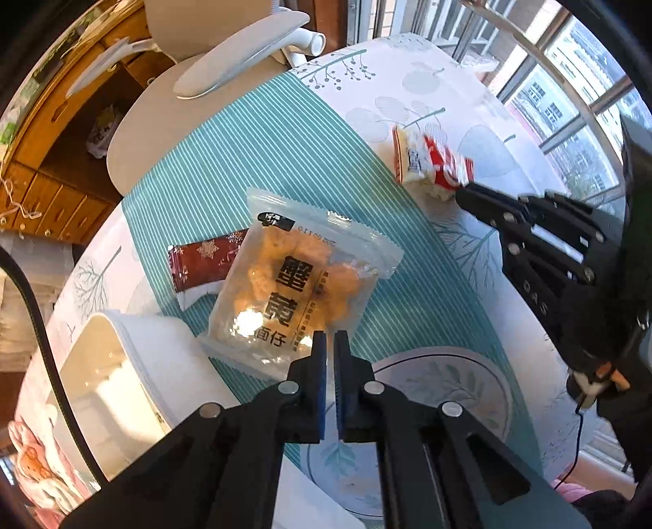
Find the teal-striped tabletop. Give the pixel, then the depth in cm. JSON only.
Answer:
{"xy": [244, 163], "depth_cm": 19.3}

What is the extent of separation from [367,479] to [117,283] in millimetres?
312

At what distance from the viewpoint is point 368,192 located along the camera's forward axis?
0.187 meters

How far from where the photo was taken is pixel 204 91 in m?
0.182

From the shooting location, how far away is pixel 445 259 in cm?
18.1

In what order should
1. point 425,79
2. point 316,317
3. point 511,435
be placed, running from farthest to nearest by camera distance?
point 425,79 → point 511,435 → point 316,317

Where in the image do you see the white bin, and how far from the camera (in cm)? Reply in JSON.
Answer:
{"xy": [122, 366], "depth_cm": 18.6}

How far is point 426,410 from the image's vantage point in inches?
2.71

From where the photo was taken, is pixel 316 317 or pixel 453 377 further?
pixel 453 377

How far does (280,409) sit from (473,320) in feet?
0.567

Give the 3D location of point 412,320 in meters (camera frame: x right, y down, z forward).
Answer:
(0.067, 0.034, 0.179)

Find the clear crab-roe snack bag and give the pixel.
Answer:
[293, 285]

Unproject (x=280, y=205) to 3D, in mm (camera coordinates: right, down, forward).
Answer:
(-28, -45, 152)

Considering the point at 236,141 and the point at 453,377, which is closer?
the point at 453,377

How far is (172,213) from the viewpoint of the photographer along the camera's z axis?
7.65 inches

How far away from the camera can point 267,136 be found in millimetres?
194

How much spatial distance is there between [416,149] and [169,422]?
0.755 feet

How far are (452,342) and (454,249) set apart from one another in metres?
0.075

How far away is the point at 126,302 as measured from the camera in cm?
19.2

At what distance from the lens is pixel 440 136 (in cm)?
18.7
